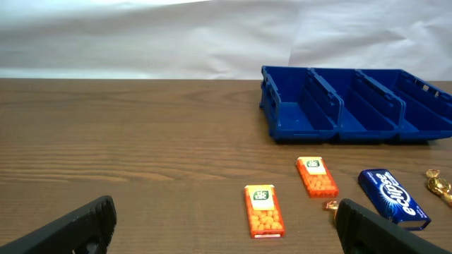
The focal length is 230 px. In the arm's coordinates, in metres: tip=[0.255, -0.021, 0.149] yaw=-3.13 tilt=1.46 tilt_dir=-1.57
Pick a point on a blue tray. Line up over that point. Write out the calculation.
Blue tray: at (342, 104)
Spot straight below the gripper: below the image
Gap right in the image ≈ 0.176 m
Gap up in the image ≈ 0.264 m
Image right, in the arm's axes = (cos(yaw), sin(yaw)) = (cos(-3.13), sin(-3.13)) = (-1.000, -0.012)
Image up, in the arm's axes = (-sin(yaw), cos(yaw)) = (0.012, -1.000)
Move = gap right × image right + gap up × image up = 0.176 × (-1.000, -0.012) + 0.264 × (0.012, -1.000) = (-0.173, -0.266) m
Target = tip + move = (0.255, -0.021) + (-0.173, -0.266) = (0.082, -0.287) m
Length of the move = √((-0.173)² + (-0.266)²) = 0.317 m
Lined up before the move (within 0.02 m)? 0.317 ≥ 0.02, so no
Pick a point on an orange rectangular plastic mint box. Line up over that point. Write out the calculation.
Orange rectangular plastic mint box: at (263, 204)
Spot straight below the gripper: below the image
Gap right in the image ≈ 0.049 m
Gap up in the image ≈ 0.118 m
Image right, in the arm's axes = (cos(yaw), sin(yaw)) = (cos(-3.13), sin(-3.13)) = (-1.000, -0.012)
Image up, in the arm's axes = (-sin(yaw), cos(yaw)) = (0.012, -1.000)
Move = gap right × image right + gap up × image up = 0.049 × (-1.000, -0.012) + 0.118 × (0.012, -1.000) = (-0.048, -0.119) m
Target = tip + move = (0.255, -0.021) + (-0.048, -0.119) = (0.207, -0.140) m
Length of the move = √((-0.048)² + (-0.119)²) = 0.128 m
Lined up before the move (within 0.02 m)? 0.128 ≥ 0.02, so no
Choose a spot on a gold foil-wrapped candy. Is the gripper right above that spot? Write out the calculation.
Gold foil-wrapped candy: at (438, 185)
Spot straight below the gripper: below the image
Gap right in the image ≈ 0.290 m
Gap up in the image ≈ 0.170 m
Image right, in the arm's axes = (cos(yaw), sin(yaw)) = (cos(-3.13), sin(-3.13)) = (-1.000, -0.012)
Image up, in the arm's axes = (-sin(yaw), cos(yaw)) = (0.012, -1.000)
Move = gap right × image right + gap up × image up = 0.290 × (-1.000, -0.012) + 0.170 × (0.012, -1.000) = (-0.288, -0.173) m
Target = tip + move = (0.255, -0.021) + (-0.288, -0.173) = (-0.033, -0.194) m
Length of the move = √((-0.288)² + (-0.173)²) = 0.336 m
Lined up (within 0.02 m)? 0.336 ≥ 0.02, so no
